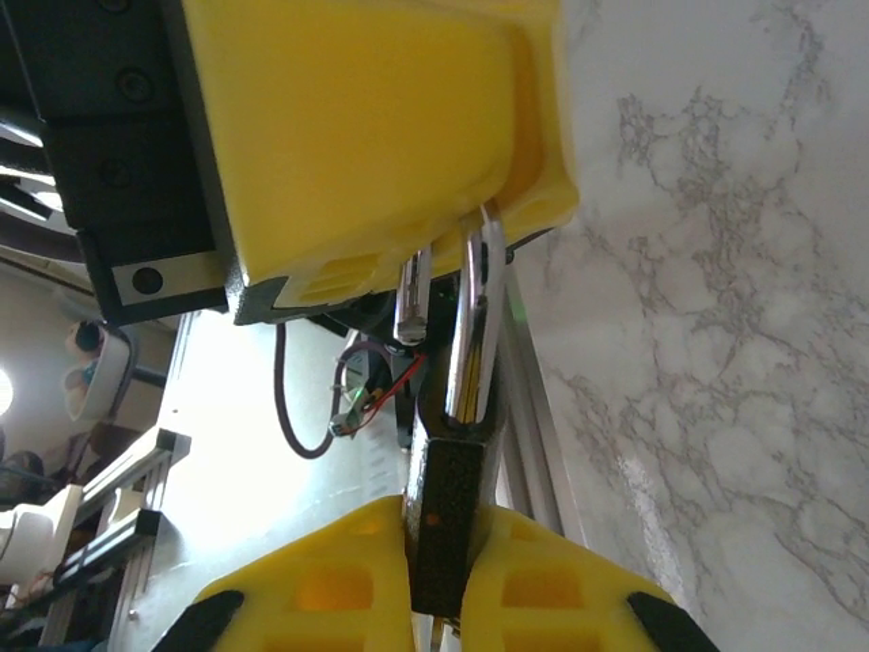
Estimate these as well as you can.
the silver metal stem at (x=484, y=264) distance from viewpoint: 5.8 cm
est. length of the silver metal stem at (x=484, y=264): 2.6 cm
